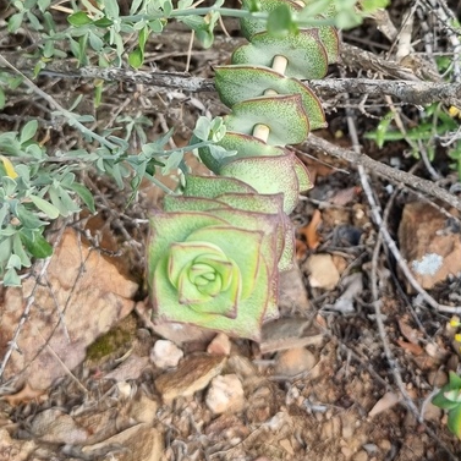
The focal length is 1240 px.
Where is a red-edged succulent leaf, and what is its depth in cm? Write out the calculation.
Pixel: (239, 209)
Endpoints: (168, 196), (292, 231)
Size in pixels = sqrt((292 - 168)**2 + (231 - 196)**2) = 129 px
Real size ~ 3.5 cm
Distance from the camera = focal length * real size / size in pixels = 1240 * 3.5 / 129 = 33.6 cm
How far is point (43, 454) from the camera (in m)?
0.472
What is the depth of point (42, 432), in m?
0.482
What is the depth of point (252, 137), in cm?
36.6
